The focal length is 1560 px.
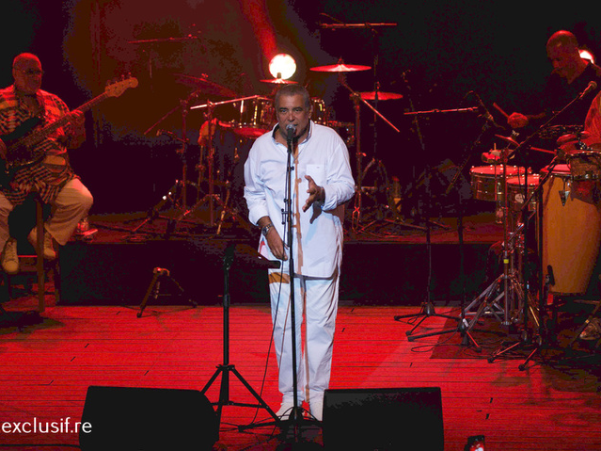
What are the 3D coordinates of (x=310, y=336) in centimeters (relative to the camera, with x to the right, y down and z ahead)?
(5, 55, 771)

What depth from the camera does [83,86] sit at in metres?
18.5

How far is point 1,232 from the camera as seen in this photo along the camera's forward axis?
522 inches

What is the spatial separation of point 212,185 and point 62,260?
2.53m

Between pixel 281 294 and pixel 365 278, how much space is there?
19.6 feet

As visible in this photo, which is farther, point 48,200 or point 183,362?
point 48,200

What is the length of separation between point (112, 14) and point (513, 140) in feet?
31.6

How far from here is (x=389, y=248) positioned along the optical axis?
537 inches

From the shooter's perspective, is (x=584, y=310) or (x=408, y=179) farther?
(x=408, y=179)

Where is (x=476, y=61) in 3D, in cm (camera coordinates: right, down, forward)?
(209, -195, 1859)

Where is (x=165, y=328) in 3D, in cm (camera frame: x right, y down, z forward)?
(-106, 80, 1217)

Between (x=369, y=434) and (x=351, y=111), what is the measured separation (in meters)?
13.4

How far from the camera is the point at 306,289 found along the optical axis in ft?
25.3

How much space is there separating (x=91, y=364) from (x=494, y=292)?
3.59 meters

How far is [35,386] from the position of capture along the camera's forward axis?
30.6 feet

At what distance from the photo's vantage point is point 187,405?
6456mm

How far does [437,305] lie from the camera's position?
13574 millimetres

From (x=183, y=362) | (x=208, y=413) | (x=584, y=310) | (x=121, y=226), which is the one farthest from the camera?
(x=121, y=226)

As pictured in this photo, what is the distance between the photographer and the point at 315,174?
7547mm

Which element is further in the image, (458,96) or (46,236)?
(458,96)

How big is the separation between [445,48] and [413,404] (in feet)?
41.7

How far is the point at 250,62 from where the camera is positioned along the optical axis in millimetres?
19389

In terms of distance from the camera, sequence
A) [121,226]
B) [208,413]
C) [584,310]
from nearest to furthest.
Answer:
[208,413] → [584,310] → [121,226]
